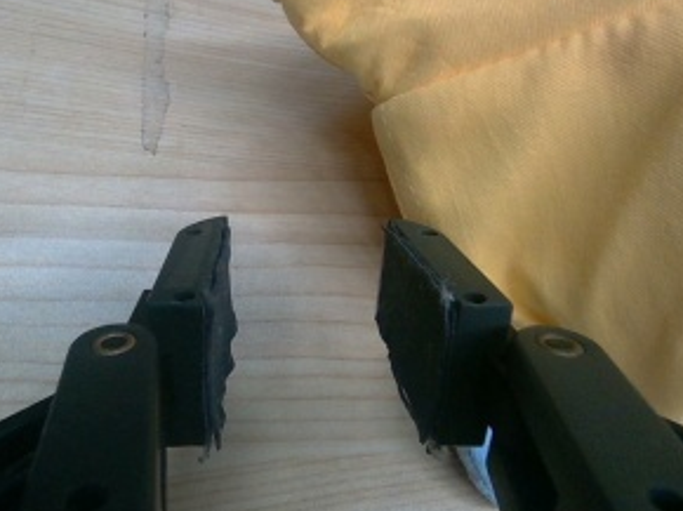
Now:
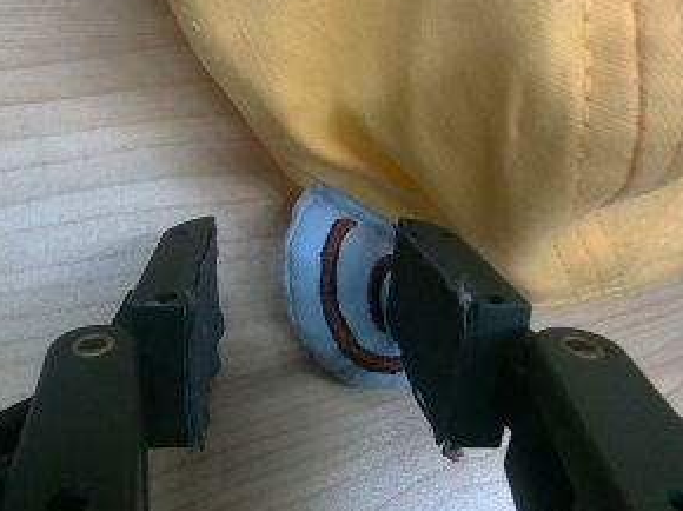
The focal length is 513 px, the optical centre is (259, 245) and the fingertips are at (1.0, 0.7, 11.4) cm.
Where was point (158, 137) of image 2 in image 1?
[329, 258]
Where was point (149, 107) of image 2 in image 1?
[321, 230]
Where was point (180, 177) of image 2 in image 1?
[344, 296]
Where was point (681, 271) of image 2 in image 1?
out of view
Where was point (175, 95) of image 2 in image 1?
[343, 223]
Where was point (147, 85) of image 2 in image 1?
[321, 211]
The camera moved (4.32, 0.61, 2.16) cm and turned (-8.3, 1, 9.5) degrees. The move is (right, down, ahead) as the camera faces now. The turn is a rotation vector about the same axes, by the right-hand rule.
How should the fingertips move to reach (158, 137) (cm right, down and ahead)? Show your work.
In image 1: (329, 258)
Lens distortion: small
With the camera's turn undone = (329, 258) rotated by (8.3, -1, -9.5) degrees = (315, 173)
Disparity in x = 315 - 158 = 157 px
Pixels from centre = 315 - 259 = 56 px
Depth = (focal length * move right - pixels from centre * move ahead) / disparity = (513 * 4.32 - 56 * 2.16) / 157 = (2216.16 - 120.96) / 157 = 2095.2 / 157 = 13.3 cm
Right of the camera = (x - centre x) * depth / focal length = (158 - 259) * 13.3 / 513 = -2.6 cm
Down from the camera = (y - centre y) * depth / focal length = (137 - 245) * 13.3 / 513 = -2.8 cm
Offset = (right, down, depth) - fingertips = (-2.6, -2.8, 13.3) - (1.0, 0.7, 11.4) = (-3.6, -3.5, 1.9) cm
Between the fingers? no
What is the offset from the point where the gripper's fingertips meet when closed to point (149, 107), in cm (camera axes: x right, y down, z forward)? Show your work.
In image 1: (321, 230)
Lens distortion: small
With the camera's turn undone = (321, 230) rotated by (8.3, -1, -9.5) degrees = (303, 146)
Disparity in x = 303 - 149 = 154 px
Pixels from centre = 303 - 259 = 44 px
Depth = (focal length * move right - pixels from centre * move ahead) / disparity = (513 * 4.32 - 44 * 2.16) / 154 = (2216.16 - 95.04) / 154 = 2121.12 / 154 = 13.8 cm
Right of the camera = (x - centre x) * depth / focal length = (149 - 259) * 13.8 / 513 = -3.0 cm
Down from the camera = (y - centre y) * depth / focal length = (107 - 245) * 13.8 / 513 = -3.7 cm
Offset = (right, down, depth) - fingertips = (-3.0, -3.7, 13.8) - (1.0, 0.7, 11.4) = (-4.0, -4.4, 2.4) cm
Between the fingers? no
